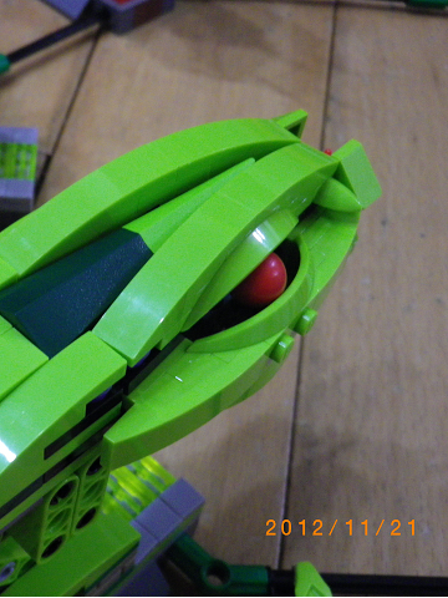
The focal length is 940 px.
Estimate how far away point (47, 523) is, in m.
0.163
